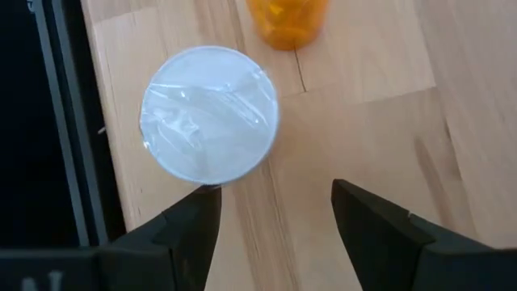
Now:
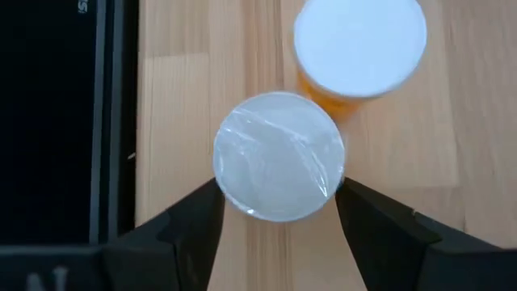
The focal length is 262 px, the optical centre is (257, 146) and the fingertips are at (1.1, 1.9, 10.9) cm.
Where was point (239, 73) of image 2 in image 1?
[191, 18]
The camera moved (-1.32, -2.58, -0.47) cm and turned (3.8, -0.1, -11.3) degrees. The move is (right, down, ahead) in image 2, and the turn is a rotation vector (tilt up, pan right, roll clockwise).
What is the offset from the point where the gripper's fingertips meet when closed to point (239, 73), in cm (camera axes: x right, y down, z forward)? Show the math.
Same point in image 1: (191, 18)
Lens distortion: small
With the camera's turn undone = (191, 18) rotated by (-3.8, 0.1, 11.3) degrees = (217, 29)
Parallax in y = 29 - 73 = -44 px
Pixels from centre = 29 - 146 = -117 px
Depth = (focal length * move down - pixels from centre * move ahead) / parallax = (262 * (-2.58) - (-117) * (-0.47)) / (-44) = (-675.96 - 54.99) / (-44) = -730.95 / (-44) = 16.6 cm
Right of the camera = (x - centre x) * depth / focal length = (239 - 257) * 16.6 / 262 = -1.1 cm
Down from the camera = (y - centre y) * depth / focal length = (73 - 146) * 16.6 / 262 = -4.6 cm
From the fingertips = (right, down, depth) - fingertips = (-1.1, -4.6, 16.6) - (1.1, 1.9, 10.9) = (-2.2, -6.5, 5.7) cm
If I closed now, would that point be between the fingertips? no
